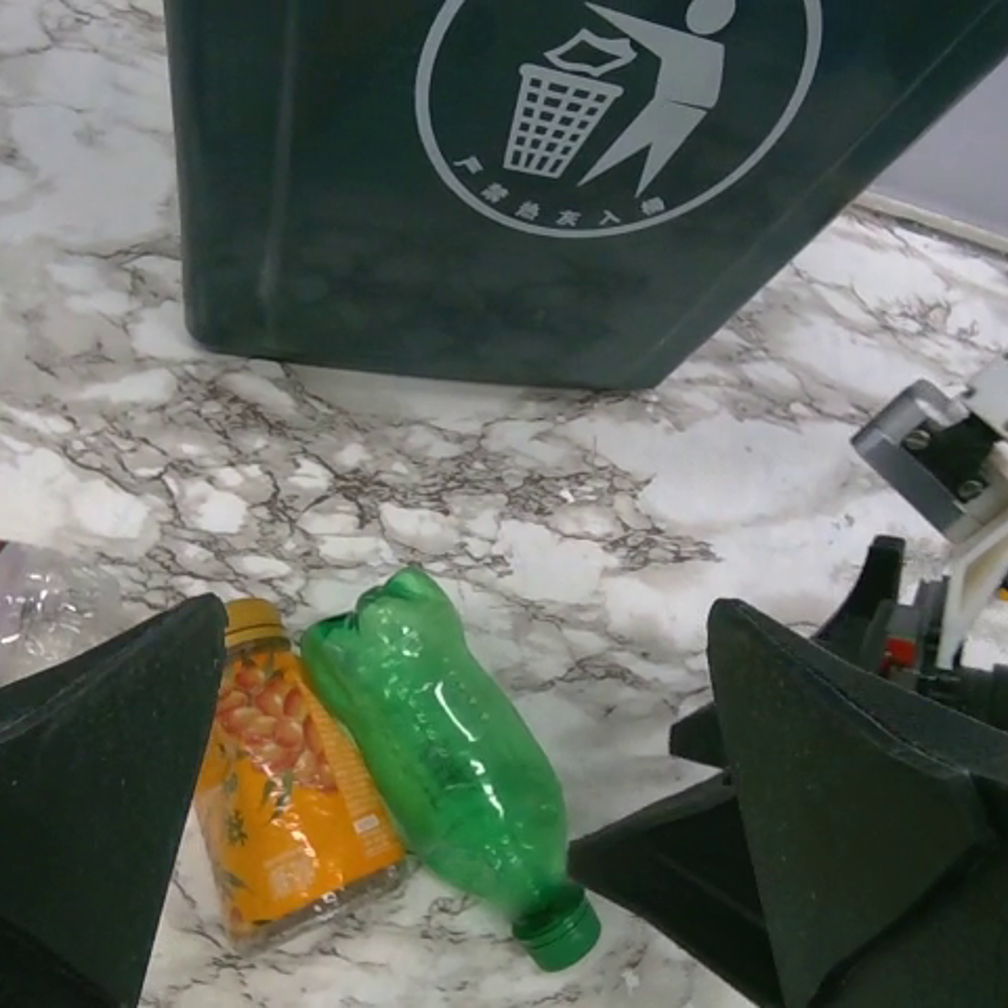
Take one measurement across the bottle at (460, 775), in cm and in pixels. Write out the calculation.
Real span ≈ 15.7 cm
Edge pixels: (356, 608), (576, 961)
Span in pixels = √((576 − 356)² + (961 − 608)²) = 416 px
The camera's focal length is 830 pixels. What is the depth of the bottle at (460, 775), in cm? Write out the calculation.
Depth = focal length × real span ÷ span in pixels = 830 × 15.7 ÷ 416 = 31.3 cm
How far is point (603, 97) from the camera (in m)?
0.27
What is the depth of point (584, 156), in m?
0.29
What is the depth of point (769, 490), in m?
0.48
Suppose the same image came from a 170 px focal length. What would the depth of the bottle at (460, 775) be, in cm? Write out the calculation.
Depth = focal length × real span ÷ span in pixels = 170 × 15.7 ÷ 416 = 6.4 cm
